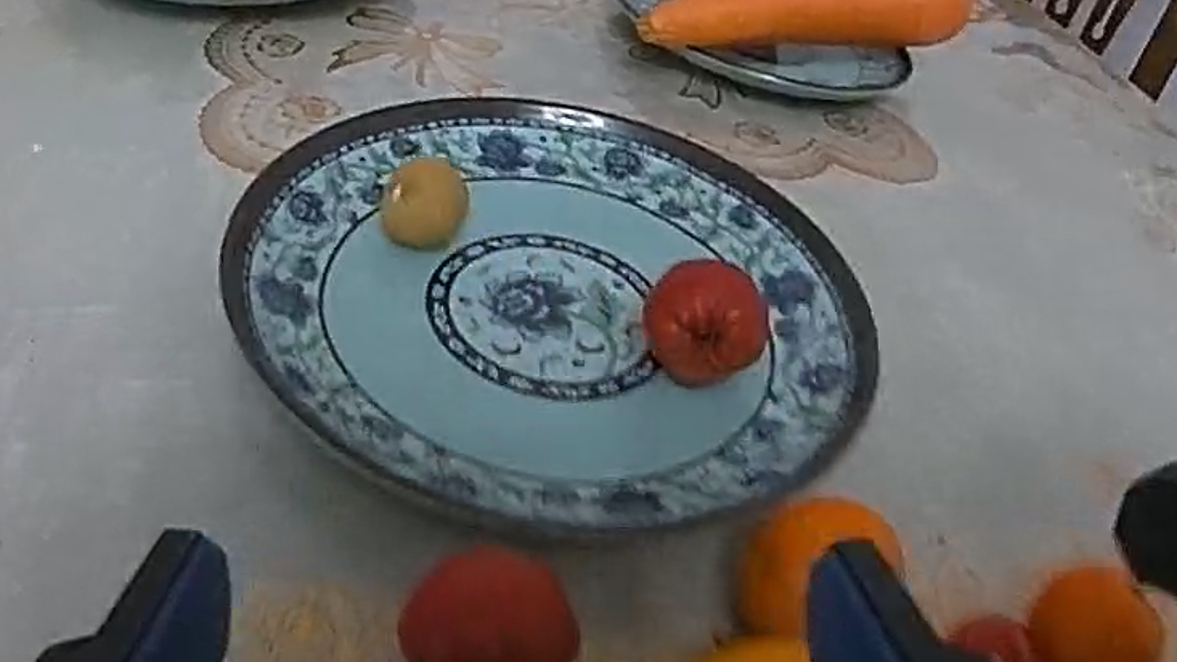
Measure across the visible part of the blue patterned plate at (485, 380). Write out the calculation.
Real span ~ 16.9 cm
Edge pixels: (221, 275), (875, 365)
Span in pixels = sqrt((875 - 221)**2 + (365 - 275)**2) = 660 px
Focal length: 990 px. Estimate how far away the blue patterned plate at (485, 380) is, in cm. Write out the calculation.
Depth = focal length * real span / span in pixels = 990 * 16.9 / 660 = 25.4 cm
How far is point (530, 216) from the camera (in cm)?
29.8
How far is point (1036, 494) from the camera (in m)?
0.244
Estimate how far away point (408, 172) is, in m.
0.276
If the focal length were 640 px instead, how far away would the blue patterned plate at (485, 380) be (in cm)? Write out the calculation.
Depth = focal length * real span / span in pixels = 640 * 16.9 / 660 = 16.4 cm
